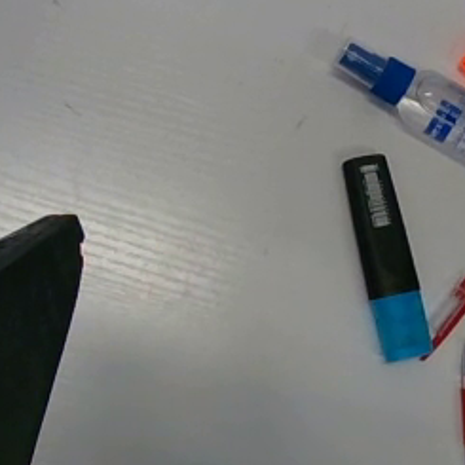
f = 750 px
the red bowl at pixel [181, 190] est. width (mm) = red bowl not visible
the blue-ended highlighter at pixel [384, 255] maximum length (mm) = 105
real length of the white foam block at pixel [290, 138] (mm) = not visible
